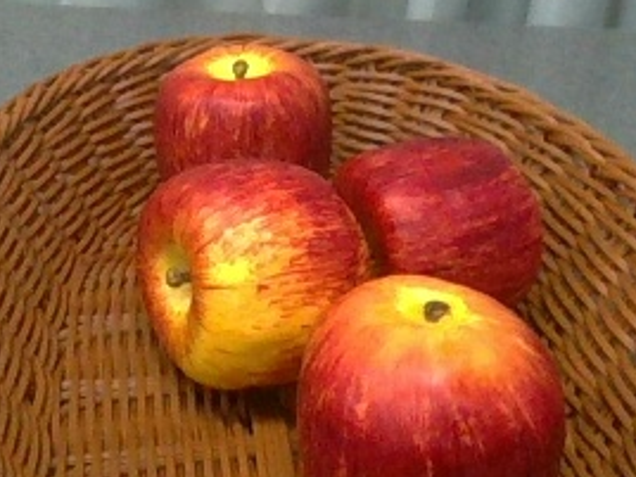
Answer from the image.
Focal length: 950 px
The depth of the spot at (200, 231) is 26.9 cm.
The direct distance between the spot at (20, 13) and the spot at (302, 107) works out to 34.4 cm.
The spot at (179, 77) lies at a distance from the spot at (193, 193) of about 9.4 cm.
